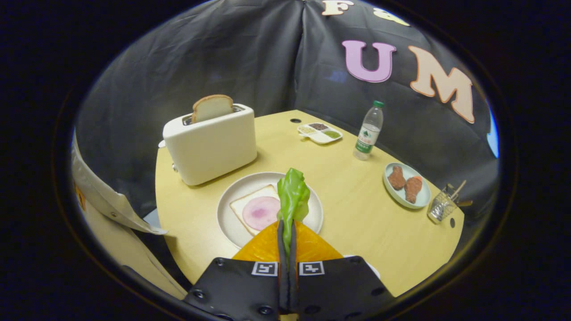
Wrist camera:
How far is it from the round cream plate near (232, 223) over to the bread slice near (213, 107)?
(A) 391 mm (B) 267 mm (C) 572 mm (D) 183 mm
(B)
The small divided dish near (320, 132) closer than the white toaster near (212, 145)?
(A) Yes (B) No
(B)
Depth difference? the yellow table near (357, 209) vs. the pink ham round near (261, 212).
(A) 74 mm (B) 52 mm
(B)
Judging by depth only, is the bread slice near (213, 107) nearer to the viewer than the point at (298, 72)?
(A) No (B) Yes
(B)
The round cream plate near (232, 223) and the point at (361, 197): which of them is farther from the lens?
(A) the point at (361, 197) (B) the round cream plate near (232, 223)
(A)
Find the difference in distance from the camera, the point at (403, 172) versus the point at (321, 233).
(A) 95 mm (B) 64 mm (C) 211 mm (D) 142 mm
(D)
Tell me the distance from the viewpoint to the point at (201, 246).
(A) 411 mm (B) 206 mm (C) 103 mm
(B)
